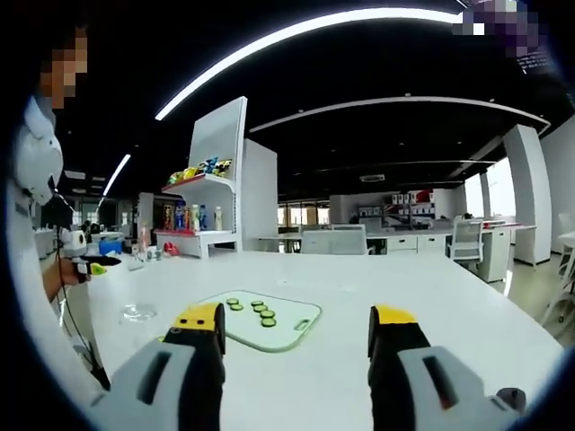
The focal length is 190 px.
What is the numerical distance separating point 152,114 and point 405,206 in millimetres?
7160

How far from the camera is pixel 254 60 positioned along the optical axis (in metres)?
1.735

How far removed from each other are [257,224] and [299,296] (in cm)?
283.7

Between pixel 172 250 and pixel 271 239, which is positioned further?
pixel 271 239

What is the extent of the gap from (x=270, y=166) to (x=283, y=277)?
11.047ft

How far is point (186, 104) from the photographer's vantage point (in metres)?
2.330

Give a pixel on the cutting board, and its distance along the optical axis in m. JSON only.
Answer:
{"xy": [269, 326], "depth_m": 0.320}

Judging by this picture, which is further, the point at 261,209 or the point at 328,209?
the point at 328,209

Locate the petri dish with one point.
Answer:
(138,312)

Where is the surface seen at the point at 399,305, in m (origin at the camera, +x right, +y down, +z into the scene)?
(0.237, 0.213, 0.368)

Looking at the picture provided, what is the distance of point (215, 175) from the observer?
1261mm

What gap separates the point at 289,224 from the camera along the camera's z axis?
19.847 ft

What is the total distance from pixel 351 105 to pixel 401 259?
2533mm

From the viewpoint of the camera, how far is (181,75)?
65.14 inches

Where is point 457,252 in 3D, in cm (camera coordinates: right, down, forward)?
(200.0, 46.2, 174.0)

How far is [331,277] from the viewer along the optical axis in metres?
0.678

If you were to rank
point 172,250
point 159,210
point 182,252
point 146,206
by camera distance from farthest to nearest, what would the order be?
point 159,210, point 146,206, point 182,252, point 172,250

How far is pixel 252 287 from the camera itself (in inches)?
22.40

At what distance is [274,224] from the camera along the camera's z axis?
3.712 metres
